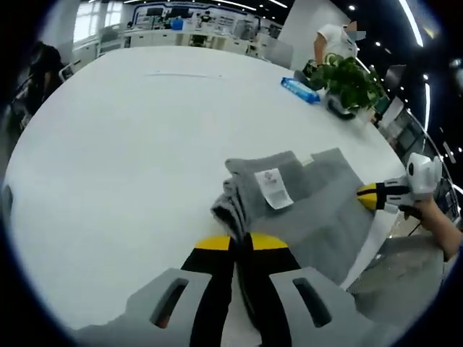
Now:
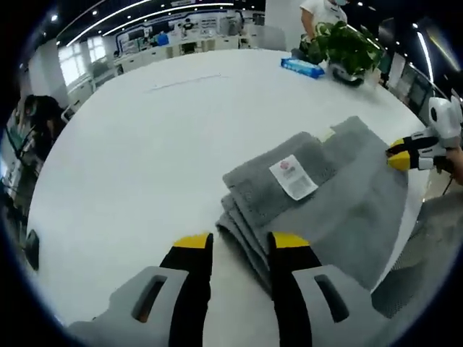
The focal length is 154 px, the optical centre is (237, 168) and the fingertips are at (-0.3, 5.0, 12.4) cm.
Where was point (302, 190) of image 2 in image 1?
[280, 202]
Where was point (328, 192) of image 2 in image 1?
[301, 210]
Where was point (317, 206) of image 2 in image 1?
[290, 219]
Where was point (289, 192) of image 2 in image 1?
[268, 200]
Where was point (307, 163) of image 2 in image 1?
[288, 179]
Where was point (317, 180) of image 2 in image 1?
[293, 196]
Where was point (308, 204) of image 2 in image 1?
[282, 216]
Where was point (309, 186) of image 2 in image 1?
[286, 200]
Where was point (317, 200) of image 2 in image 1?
[291, 214]
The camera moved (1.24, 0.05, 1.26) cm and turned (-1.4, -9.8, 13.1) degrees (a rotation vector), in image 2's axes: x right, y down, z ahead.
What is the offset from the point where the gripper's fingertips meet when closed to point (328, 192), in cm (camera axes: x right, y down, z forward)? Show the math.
Match in image 1: (301, 210)
Lens distortion: too large to triangulate
Depth ≈ 13.4 cm
Right of the camera ≈ 9.2 cm
Down from the camera ≈ 2.5 cm
Offset = (right, down, depth) − fingertips = (9.2, 2.5, 13.4) − (-0.3, 5.0, 12.4) = (9.5, -2.5, 1.0) cm
Between the fingers? no
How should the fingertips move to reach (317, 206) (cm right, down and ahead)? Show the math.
Match in image 1: (290, 219)
Lens distortion: too large to triangulate
Depth ≈ 12.8 cm
Right of the camera ≈ 7.6 cm
Down from the camera ≈ 3.6 cm
Offset = (right, down, depth) − fingertips = (7.6, 3.6, 12.8) − (-0.3, 5.0, 12.4) = (7.9, -1.4, 0.4) cm
Between the fingers? no
